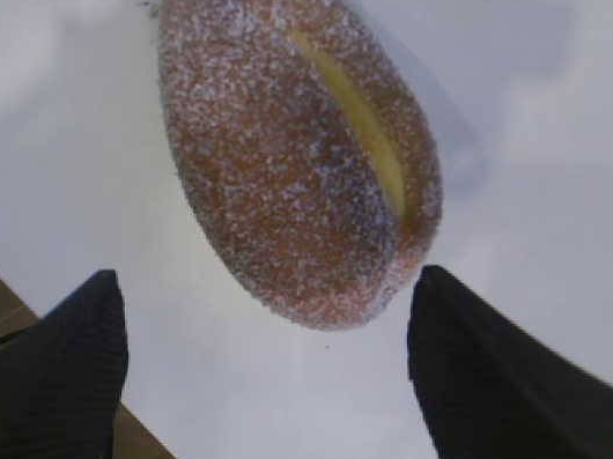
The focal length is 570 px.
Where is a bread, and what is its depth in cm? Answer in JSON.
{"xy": [298, 131], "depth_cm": 12.4}
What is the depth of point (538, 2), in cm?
17.8
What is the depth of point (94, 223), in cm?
18.7
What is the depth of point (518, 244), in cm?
20.2
